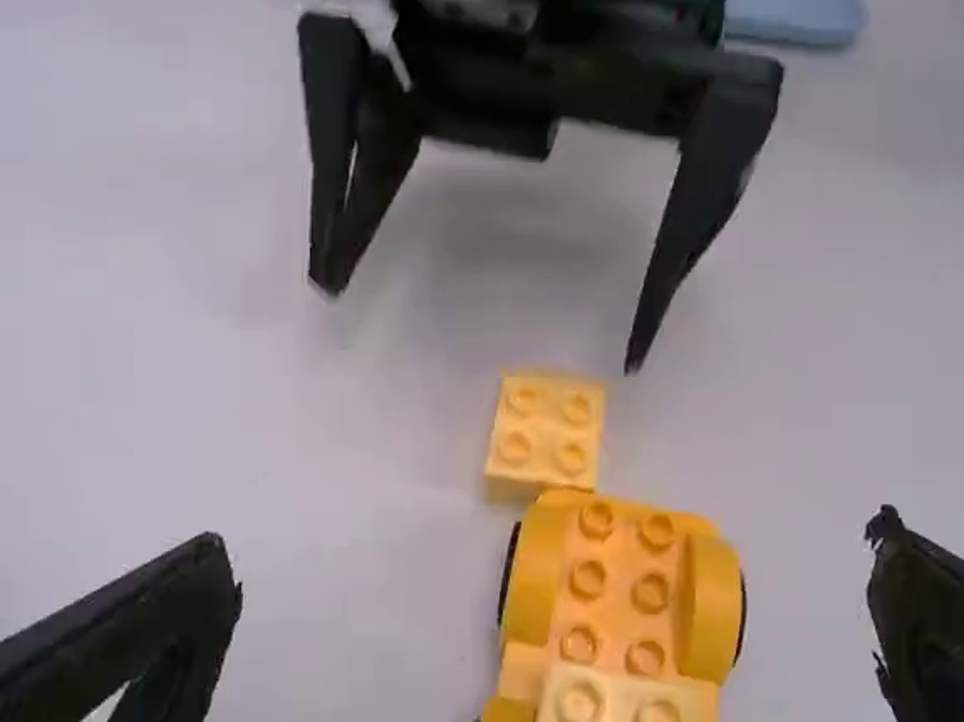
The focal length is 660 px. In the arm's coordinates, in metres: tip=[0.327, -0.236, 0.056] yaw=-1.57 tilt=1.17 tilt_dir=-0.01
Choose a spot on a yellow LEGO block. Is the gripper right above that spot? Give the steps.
Yellow LEGO block: pixel (549, 416)
Going straight down, the gripper lands at: (549, 670)
Error right in the picture ~ -0.001 m
Error up in the picture ~ 0.073 m
Picture right, in the arm's axes = (cos(yaw), sin(yaw)) = (cos(-1.57), sin(-1.57)) = (0.001, -1.000)
Picture up, in the arm's axes = (-sin(yaw), cos(yaw)) = (1.000, 0.001)
Move = error right * picture right + error up * picture up = -0.001 * (0.001, -1.000) + 0.073 * (1.000, 0.001) = (0.073, 0.001) m
New position = tip + move = (0.327, -0.236) + (0.073, 0.001) = (0.400, -0.235) m
Distance to move = sqrt(0.073**2 + 0.001**2) = 0.073 m
Lined up (within 0.02 m)? 0.073 >= 0.02, so no
